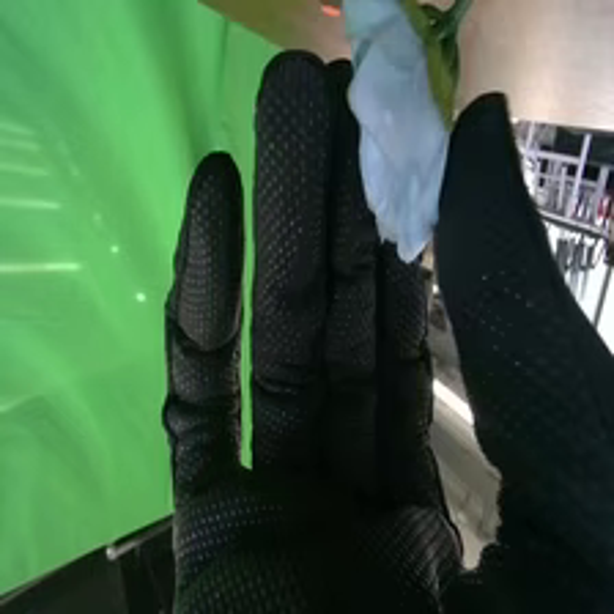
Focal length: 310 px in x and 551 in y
How far away from the viewer does the spot at [39, 464] sit?
approximately 87.9 cm
Calculate the distance from the spot at [31, 483] to the spot at [39, 464].
approximately 3.5 cm
Tell me how far into the scene the spot at [100, 163] sits, measured from the camera.
approximately 86.1 cm
What depth would a depth sensor at the camera report for the spot at [45, 327]?
approximately 84.3 cm
What depth does the camera see the spot at [86, 530] at?
approximately 96.8 cm
Distance of the spot at [45, 483] from camera < 200 cm?
yes
